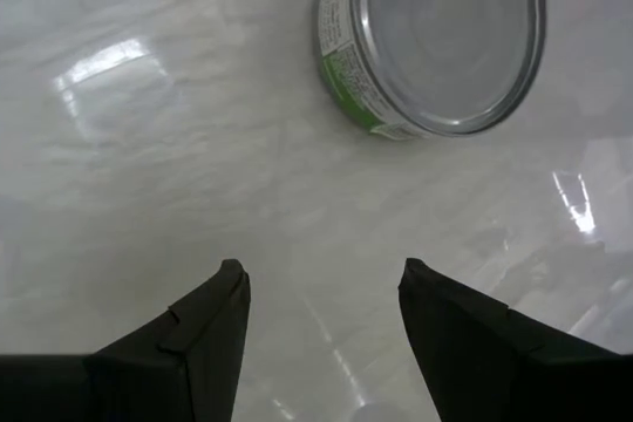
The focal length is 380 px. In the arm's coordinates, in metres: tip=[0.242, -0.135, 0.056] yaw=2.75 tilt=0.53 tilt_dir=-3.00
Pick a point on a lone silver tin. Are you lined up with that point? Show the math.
Lone silver tin: at (434, 61)
Spot straight below the gripper: (258, 252)
Gap right in the image ≈ 0.054 m
Gap up in the image ≈ 0.072 m
Image right, in the arm's axes = (cos(yaw), sin(yaw)) = (cos(2.75), sin(2.75)) = (-0.924, 0.382)
Image up, in the arm's axes = (-sin(yaw), cos(yaw)) = (-0.382, -0.924)
Move = gap right * image right + gap up * image up = 0.054 * (-0.924, 0.382) + 0.072 * (-0.382, -0.924) = (-0.077, -0.046) m
Target = tip + move = (0.242, -0.135) + (-0.077, -0.046) = (0.165, -0.181) m
Length of the move = sqrt((-0.077)^2 + (-0.046)^2) = 0.090 m
Lined up (within 0.02 m)? 0.090 >= 0.02, so no
